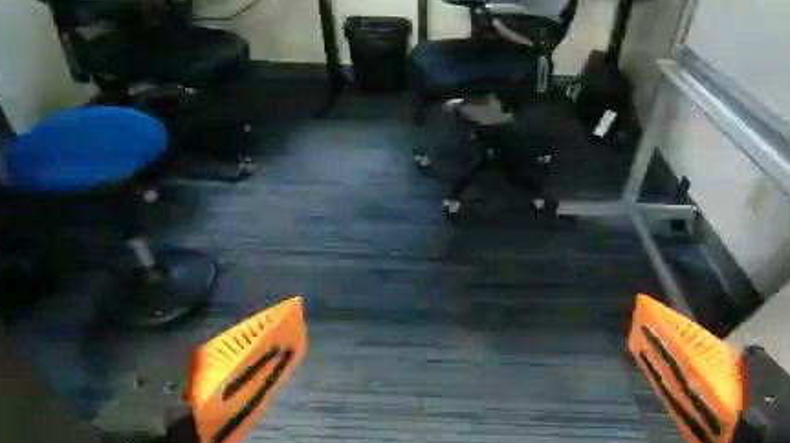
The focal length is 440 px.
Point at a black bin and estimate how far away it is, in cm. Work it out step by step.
Location: (378, 54)
Endpoints: (377, 17), (377, 92)
Apparent size = 92 − 17 = 75 px
Physical size ≈ 40.8 cm
Distance = focal length × physical size ÷ apparent size = 440 × 40.8 ÷ 75 = 239.4 cm
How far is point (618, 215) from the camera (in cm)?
174.6
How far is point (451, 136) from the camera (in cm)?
222.4
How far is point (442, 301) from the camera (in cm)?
138.2
